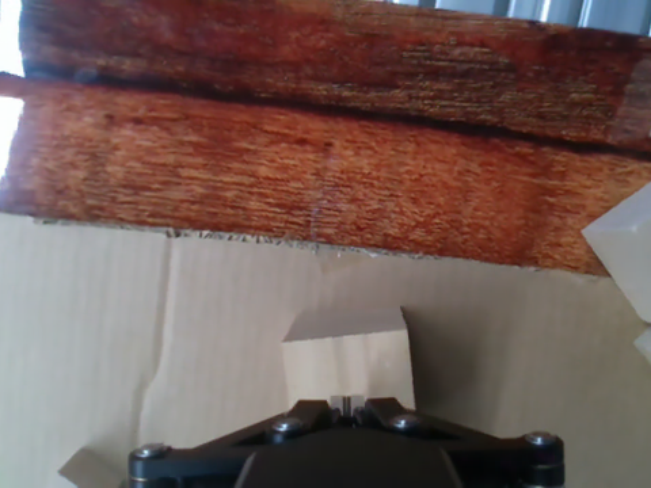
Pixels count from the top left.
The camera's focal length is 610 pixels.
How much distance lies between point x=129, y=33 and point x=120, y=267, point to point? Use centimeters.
12.7
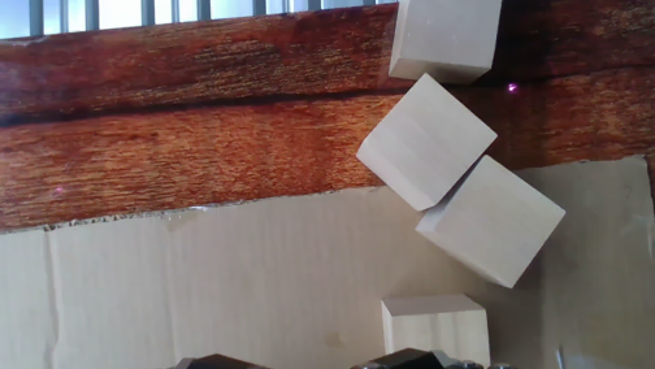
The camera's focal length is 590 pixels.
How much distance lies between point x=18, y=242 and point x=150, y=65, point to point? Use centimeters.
15.5
